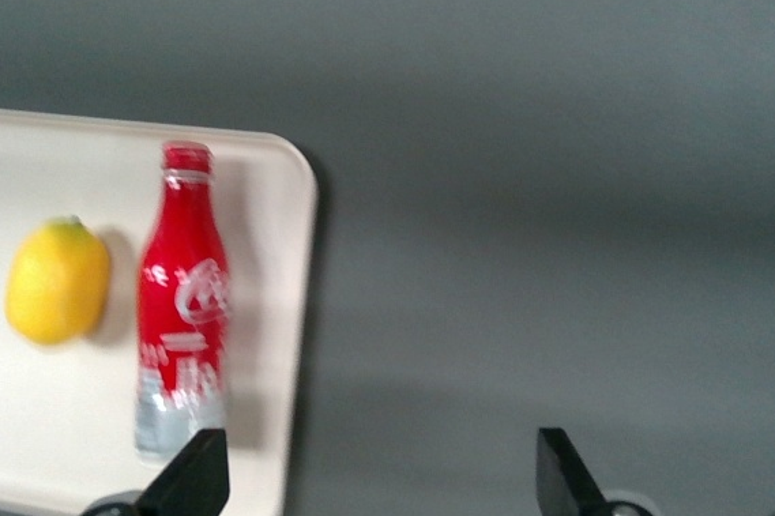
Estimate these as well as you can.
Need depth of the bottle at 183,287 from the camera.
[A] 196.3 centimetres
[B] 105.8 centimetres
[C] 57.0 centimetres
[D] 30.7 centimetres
[D] 30.7 centimetres
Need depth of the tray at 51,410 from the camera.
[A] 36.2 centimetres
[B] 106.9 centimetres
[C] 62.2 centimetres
[A] 36.2 centimetres
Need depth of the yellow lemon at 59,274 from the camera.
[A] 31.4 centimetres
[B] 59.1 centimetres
[A] 31.4 centimetres
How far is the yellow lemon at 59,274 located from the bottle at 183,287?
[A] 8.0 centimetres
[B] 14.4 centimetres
[A] 8.0 centimetres
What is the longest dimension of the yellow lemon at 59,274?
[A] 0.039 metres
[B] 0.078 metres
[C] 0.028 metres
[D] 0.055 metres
[B] 0.078 metres
